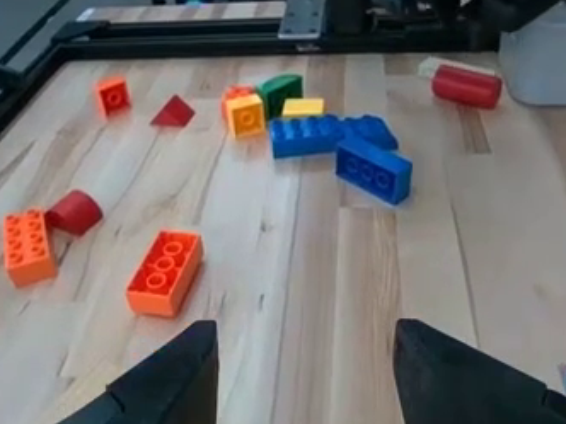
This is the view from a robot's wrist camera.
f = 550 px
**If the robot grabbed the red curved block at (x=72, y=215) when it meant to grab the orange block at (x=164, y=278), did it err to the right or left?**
Left.

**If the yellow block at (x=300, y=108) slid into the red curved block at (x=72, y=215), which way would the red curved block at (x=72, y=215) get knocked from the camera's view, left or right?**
Left.

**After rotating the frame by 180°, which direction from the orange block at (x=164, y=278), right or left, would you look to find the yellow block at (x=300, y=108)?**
Left.

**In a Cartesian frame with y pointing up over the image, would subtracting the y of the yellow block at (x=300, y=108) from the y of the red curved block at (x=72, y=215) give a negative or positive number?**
Negative.

